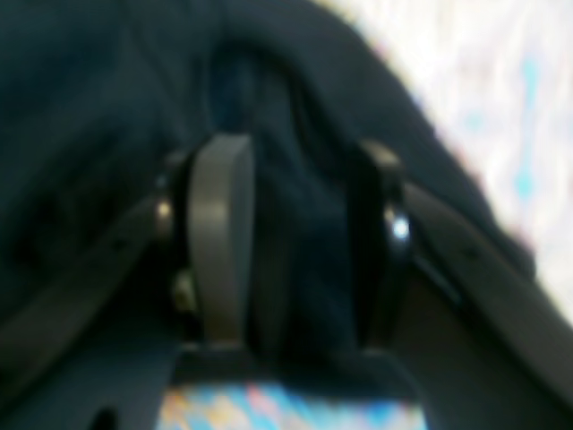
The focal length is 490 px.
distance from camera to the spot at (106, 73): 7.4 in.
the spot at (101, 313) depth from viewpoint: 2.7 in.
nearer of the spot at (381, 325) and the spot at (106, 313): The spot at (106, 313).
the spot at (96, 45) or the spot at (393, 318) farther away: The spot at (96, 45).
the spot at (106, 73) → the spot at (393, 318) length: 5.8 in.
